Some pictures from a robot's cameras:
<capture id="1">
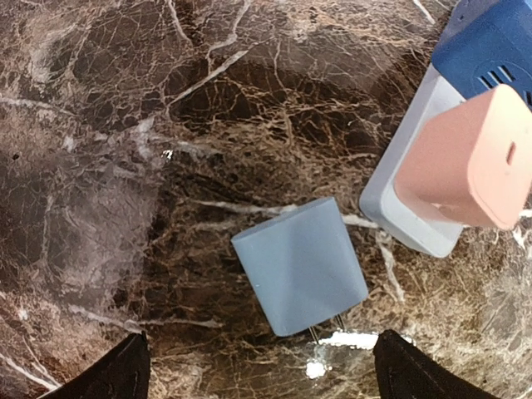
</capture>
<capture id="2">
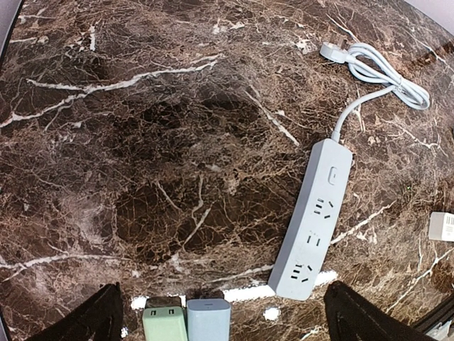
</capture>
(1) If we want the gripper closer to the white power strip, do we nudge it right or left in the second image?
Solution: right
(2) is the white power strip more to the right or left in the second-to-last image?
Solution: right
